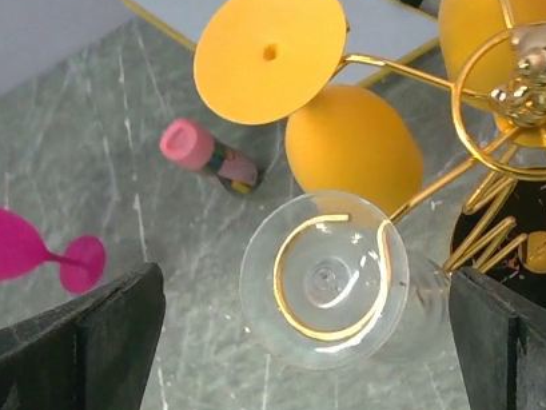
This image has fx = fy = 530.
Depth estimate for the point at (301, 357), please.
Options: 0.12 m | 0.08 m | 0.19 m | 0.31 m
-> 0.19 m
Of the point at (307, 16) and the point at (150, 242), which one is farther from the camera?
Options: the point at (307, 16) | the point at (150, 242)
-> the point at (150, 242)
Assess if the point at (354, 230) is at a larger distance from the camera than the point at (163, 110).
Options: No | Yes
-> No
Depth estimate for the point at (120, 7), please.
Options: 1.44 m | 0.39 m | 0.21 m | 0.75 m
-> 0.75 m
